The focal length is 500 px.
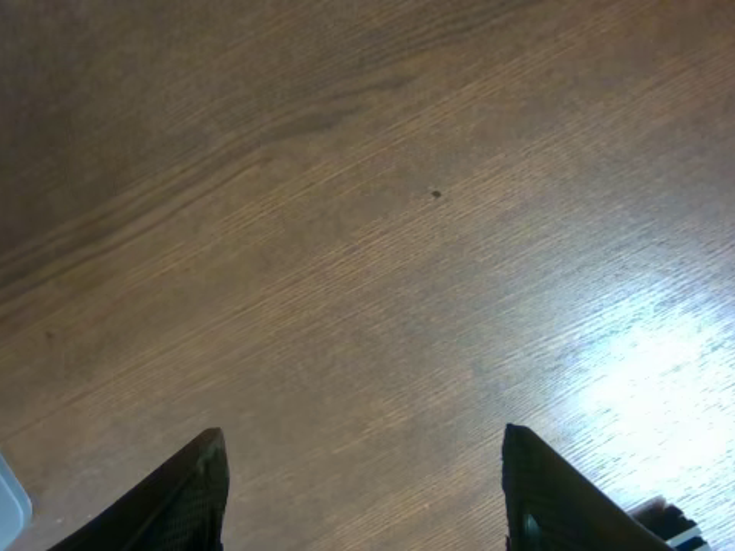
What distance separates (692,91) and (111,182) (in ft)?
1.192

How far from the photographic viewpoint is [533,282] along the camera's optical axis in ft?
1.021

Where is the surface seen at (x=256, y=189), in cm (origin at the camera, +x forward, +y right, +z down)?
(30.5, -6.9, -5.3)

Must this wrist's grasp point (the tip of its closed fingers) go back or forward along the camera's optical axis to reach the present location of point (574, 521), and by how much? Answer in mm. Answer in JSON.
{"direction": "back", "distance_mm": 31}

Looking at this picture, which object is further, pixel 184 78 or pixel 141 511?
pixel 184 78

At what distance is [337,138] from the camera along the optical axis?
30.5 centimetres

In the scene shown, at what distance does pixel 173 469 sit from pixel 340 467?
25.8cm

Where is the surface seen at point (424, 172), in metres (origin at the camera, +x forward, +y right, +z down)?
(0.307, 0.035, -0.064)

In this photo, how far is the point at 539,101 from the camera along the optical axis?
0.306m

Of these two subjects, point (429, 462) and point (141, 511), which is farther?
point (429, 462)

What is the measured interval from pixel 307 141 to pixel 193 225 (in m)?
0.088

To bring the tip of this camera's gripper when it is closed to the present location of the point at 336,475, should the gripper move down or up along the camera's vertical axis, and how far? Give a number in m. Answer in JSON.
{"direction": "down", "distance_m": 0.093}

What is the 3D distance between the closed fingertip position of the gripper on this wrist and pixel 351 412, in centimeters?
22.5

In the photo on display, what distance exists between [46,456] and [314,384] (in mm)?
180

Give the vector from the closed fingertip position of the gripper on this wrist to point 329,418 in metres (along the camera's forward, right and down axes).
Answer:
(0.219, -0.021, 0.056)

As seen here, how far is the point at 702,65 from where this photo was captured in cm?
30.6

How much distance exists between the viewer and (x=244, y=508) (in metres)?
0.316

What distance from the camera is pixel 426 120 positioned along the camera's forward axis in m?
0.305

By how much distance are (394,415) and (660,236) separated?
200 mm

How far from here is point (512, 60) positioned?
30.4cm

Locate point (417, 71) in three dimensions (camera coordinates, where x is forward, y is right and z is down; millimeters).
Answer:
(304, 30, -125)

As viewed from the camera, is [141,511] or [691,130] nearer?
[141,511]

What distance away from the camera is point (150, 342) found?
0.309 metres

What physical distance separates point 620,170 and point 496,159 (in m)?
0.077

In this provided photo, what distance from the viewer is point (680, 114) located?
12.11 inches
